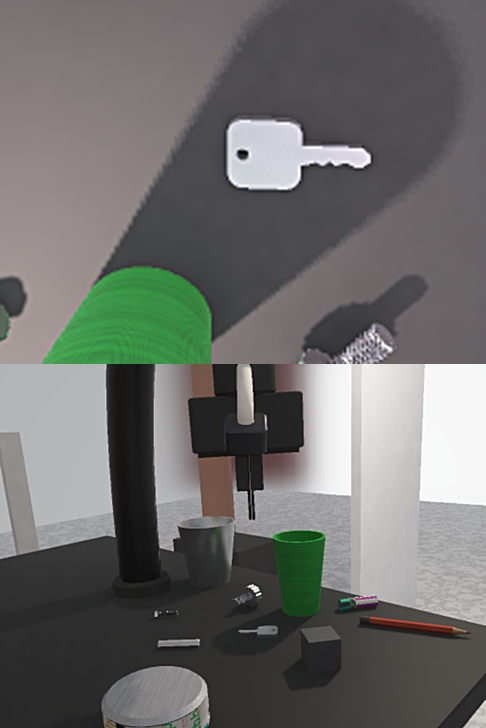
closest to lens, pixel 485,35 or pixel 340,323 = pixel 485,35
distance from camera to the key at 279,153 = 23.4 centimeters
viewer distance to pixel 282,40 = 22.2 centimeters
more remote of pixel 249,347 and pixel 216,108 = pixel 249,347
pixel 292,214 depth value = 24.7 centimeters
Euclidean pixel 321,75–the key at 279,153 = 2.8 centimeters
